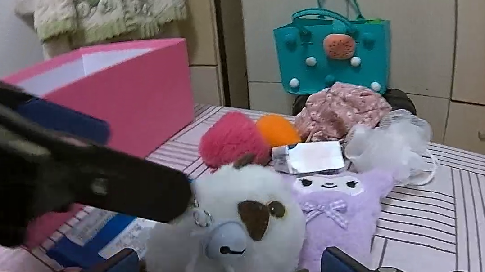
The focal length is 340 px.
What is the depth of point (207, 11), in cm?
114.7
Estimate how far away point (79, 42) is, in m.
0.915
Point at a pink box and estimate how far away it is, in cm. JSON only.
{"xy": [134, 86], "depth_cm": 31.7}
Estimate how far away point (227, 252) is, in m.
0.140
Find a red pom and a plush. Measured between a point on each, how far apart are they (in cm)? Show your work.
Red pom: pixel (234, 136), depth ≈ 29.0 cm
Plush: pixel (277, 131), depth ≈ 29.5 cm
Gap in the image plane ≈ 3.9 cm
Depth gap = 29.5 − 29.0 = 0.5 cm
Total distance = √(gap in the image plane² + depth gap²) = √(3.9² + 0.5²) = 3.9 cm
